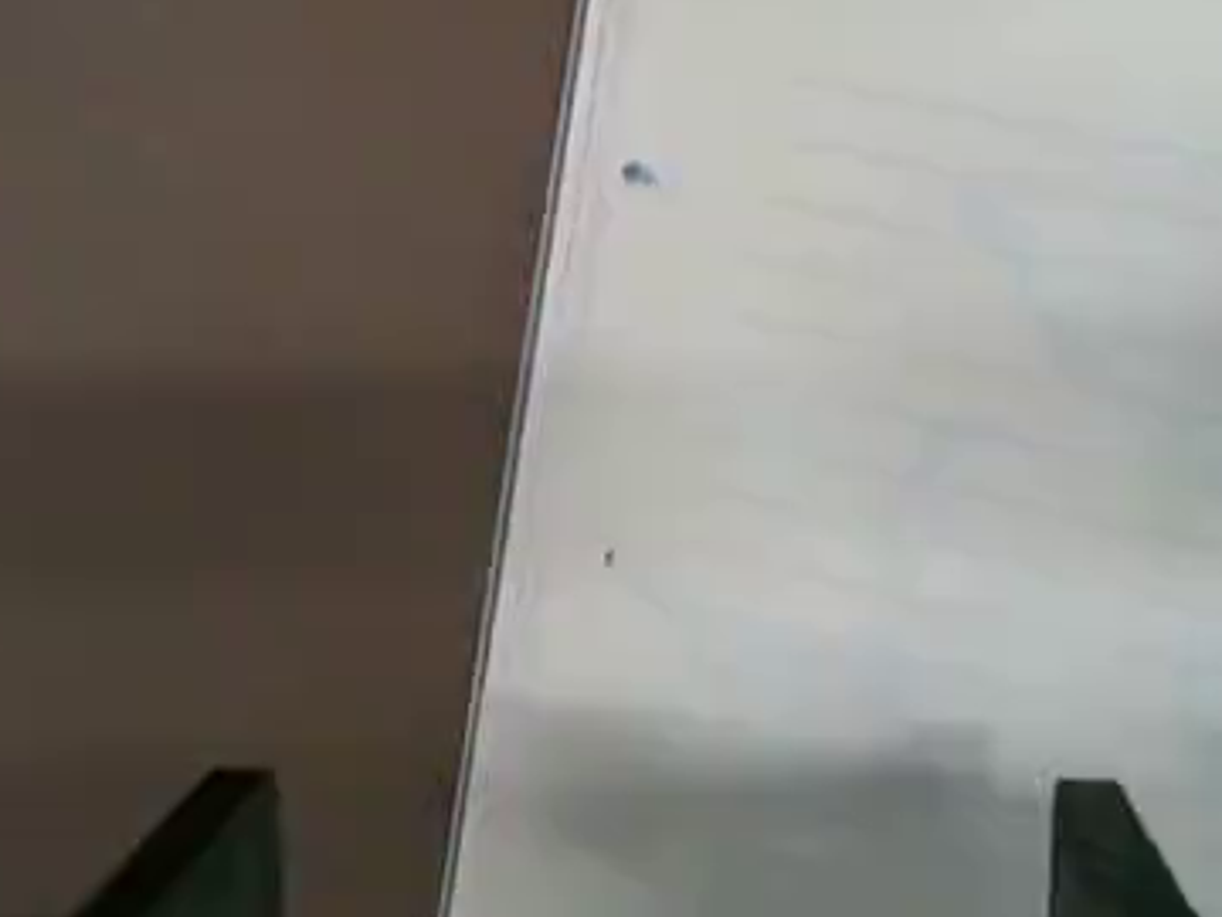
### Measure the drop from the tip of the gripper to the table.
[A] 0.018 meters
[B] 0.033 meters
[B] 0.033 meters

